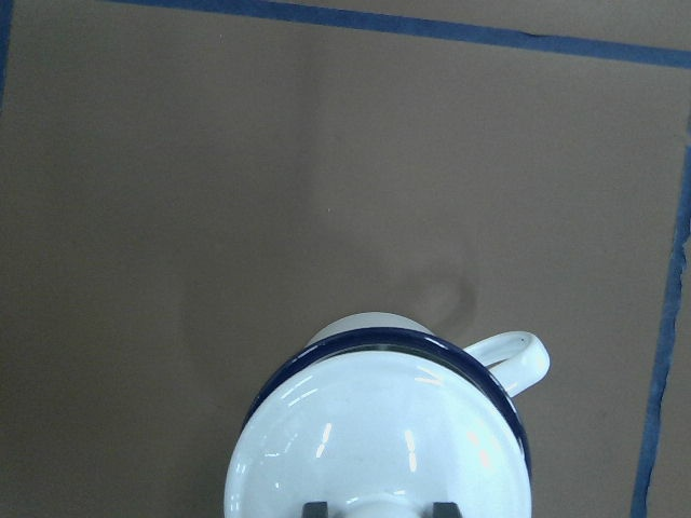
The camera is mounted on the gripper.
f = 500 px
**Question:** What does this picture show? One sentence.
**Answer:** A close view from above of a shiny white round item with a navy edge and a white handle, on a brownish-grey surface bordered by blue strips.

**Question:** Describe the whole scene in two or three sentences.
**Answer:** A glossy white round item with a dark navy edge sits at the bottom of the view, with a white handle sticking out at its upper right. It is on a plain brownish-grey surface with strips of blue along the top and sides. Dark gripper tips just show at the bottom edge of the frame.

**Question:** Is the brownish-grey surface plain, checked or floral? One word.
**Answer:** Plain

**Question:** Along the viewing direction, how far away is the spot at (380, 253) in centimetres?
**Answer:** Around 28.5 cm.

